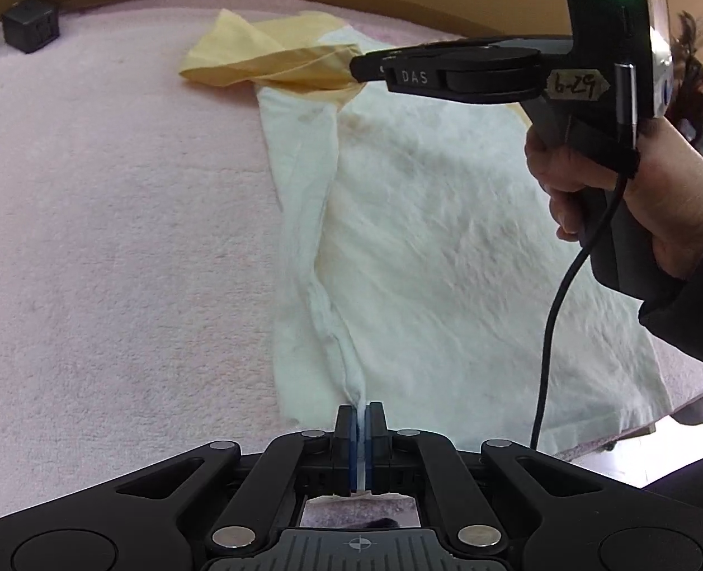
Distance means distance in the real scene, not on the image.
<question>Work out how far the point at column 32, row 150 is from the point at column 139, row 354. Round it.</question>
<answer>18 cm</answer>
<question>distance camera the point at column 66, row 164
Round it.</question>
<answer>22 cm</answer>
<question>Tell me the distance from the viewpoint to the point at column 139, row 354. Round it.</question>
<answer>18 cm</answer>
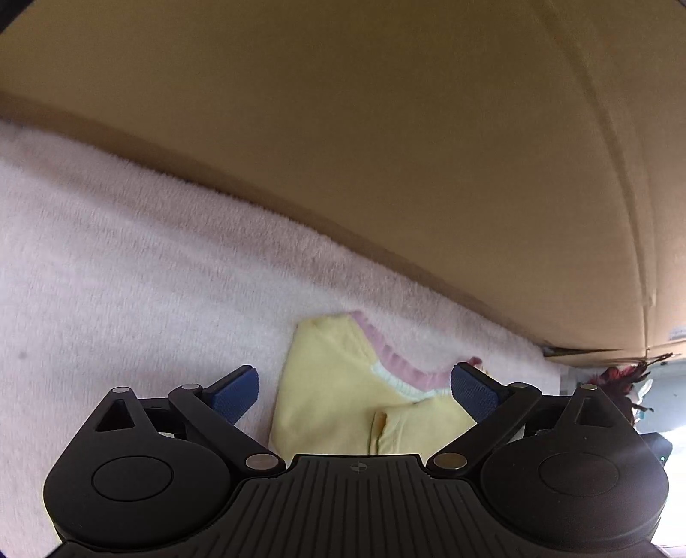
<question>Work out how far the point at column 264, row 70 is from the point at column 358, row 98. Round it.</question>
<answer>3 cm</answer>
<question>distance camera the point at column 482, row 223
Round it.</question>
<answer>14 cm</answer>
<question>Tell me the distance from the viewpoint to the point at column 232, row 201. Round it.</question>
<answer>16 cm</answer>
